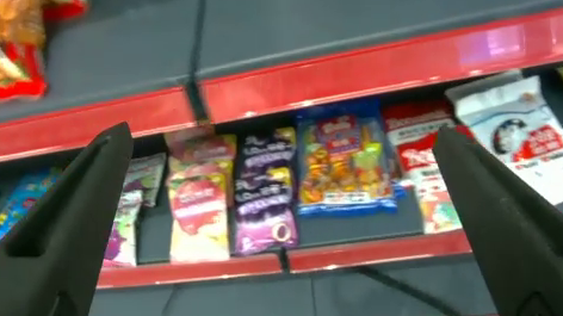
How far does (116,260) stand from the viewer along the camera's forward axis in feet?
2.340

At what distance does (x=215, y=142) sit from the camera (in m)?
0.820

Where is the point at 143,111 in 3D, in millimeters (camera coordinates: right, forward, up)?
(-128, 358, 43)

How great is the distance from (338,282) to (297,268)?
1.214ft

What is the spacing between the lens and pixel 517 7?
1.023ft

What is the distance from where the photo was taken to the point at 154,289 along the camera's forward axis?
3.542 ft

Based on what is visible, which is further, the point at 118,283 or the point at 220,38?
the point at 118,283

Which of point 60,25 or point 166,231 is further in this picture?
point 166,231

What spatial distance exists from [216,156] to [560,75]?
2.187ft

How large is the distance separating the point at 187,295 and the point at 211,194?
0.470m

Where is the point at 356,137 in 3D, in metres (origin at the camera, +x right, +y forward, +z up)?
(0.135, 0.734, 0.036)

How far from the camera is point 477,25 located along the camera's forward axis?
31.4 cm

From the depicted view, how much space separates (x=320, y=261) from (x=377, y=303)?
384 millimetres

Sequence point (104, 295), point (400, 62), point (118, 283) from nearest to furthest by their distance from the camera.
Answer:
point (400, 62) → point (118, 283) → point (104, 295)

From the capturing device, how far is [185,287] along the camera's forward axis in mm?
1070

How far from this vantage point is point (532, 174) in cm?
64.5

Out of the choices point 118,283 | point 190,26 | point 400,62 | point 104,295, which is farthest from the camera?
point 104,295

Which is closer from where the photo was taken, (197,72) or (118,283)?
(197,72)

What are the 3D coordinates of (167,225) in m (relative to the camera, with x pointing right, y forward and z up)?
(-0.221, 0.750, -0.133)

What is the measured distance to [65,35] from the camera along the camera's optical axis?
452mm

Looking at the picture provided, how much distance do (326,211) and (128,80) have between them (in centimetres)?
41.7

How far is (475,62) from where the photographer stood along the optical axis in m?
0.322

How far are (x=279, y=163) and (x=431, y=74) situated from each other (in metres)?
0.452
